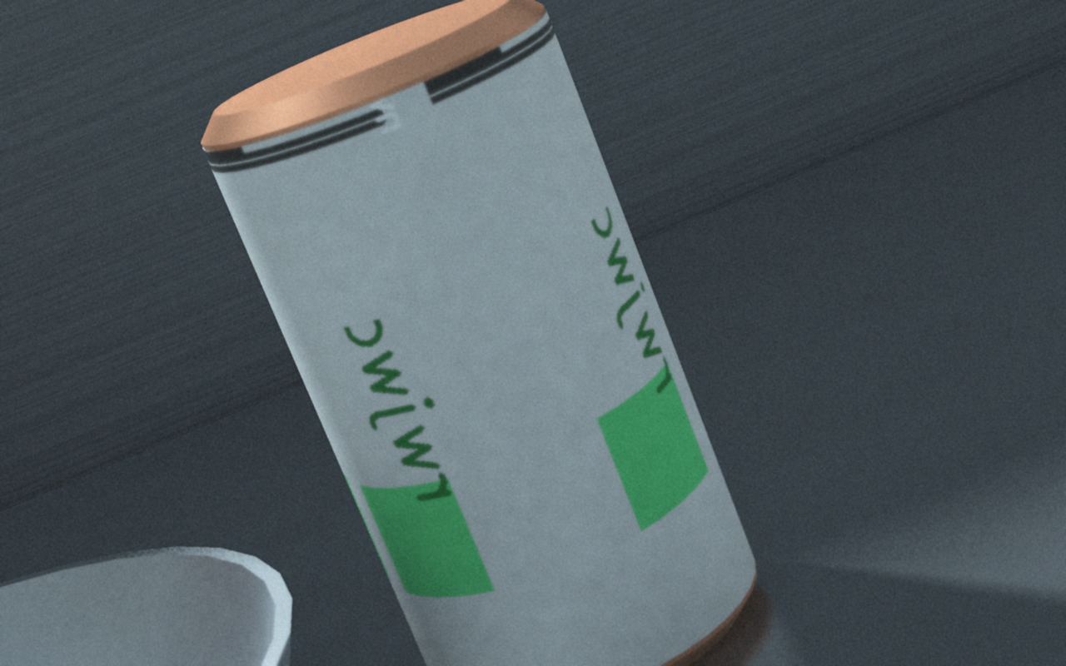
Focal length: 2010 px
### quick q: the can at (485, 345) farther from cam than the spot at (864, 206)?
No

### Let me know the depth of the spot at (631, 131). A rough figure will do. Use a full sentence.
The range from the camera to the spot at (631, 131) is 688 mm.

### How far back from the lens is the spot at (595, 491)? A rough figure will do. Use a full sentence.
The spot at (595, 491) is at a depth of 350 mm.

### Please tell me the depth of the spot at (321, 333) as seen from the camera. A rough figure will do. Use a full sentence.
From where the picture was taken, the spot at (321, 333) is about 348 mm away.

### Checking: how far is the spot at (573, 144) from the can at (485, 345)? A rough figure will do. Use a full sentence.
Taking depth into account, the spot at (573, 144) and the can at (485, 345) are 39 mm apart.

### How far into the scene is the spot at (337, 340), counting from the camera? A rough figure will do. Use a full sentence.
The camera is separated from the spot at (337, 340) by 347 mm.

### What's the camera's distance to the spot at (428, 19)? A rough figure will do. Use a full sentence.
The spot at (428, 19) lies at roughly 371 mm from the camera.

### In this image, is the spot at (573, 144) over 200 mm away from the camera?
Yes

